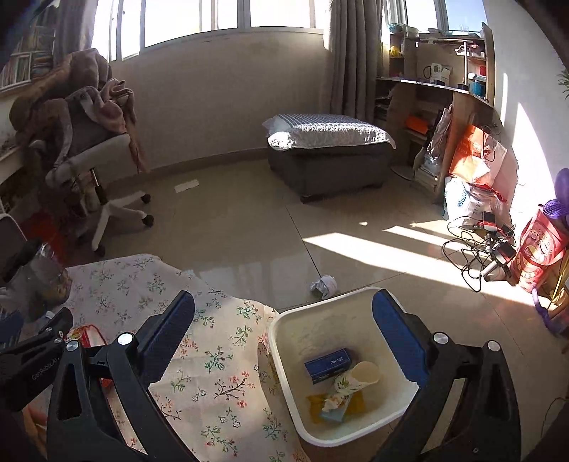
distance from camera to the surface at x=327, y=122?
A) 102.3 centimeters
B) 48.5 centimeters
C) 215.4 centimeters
A) 102.3 centimeters
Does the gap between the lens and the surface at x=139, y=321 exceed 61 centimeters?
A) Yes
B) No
B) No
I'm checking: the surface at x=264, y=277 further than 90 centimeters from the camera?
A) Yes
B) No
B) No
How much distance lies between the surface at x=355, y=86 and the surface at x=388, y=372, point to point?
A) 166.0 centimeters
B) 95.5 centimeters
A) 166.0 centimeters
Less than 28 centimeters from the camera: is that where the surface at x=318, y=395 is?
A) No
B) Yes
A) No
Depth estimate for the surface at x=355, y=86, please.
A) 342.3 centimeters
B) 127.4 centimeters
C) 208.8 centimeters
B) 127.4 centimeters
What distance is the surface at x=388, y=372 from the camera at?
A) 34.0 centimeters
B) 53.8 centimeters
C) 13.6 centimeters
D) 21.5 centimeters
A) 34.0 centimeters
